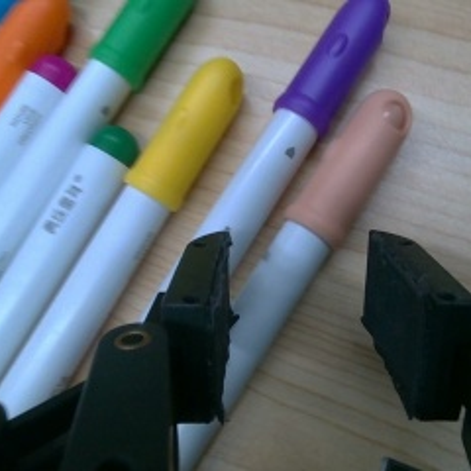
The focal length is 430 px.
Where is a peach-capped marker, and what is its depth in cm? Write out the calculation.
Pixel: (328, 197)
Opposite edges: (281, 230), (324, 259)
Apparent size = sqrt((324 - 281)^2 + (259 - 230)^2) = 52 px
Physical size ≈ 1.4 cm
Distance from the camera = focal length * physical size / apparent size = 430 * 1.4 / 52 = 11.6 cm
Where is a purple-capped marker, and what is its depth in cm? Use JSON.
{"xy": [309, 108], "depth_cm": 12.1}
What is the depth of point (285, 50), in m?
0.140
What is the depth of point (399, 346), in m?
0.078
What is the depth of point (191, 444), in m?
0.112
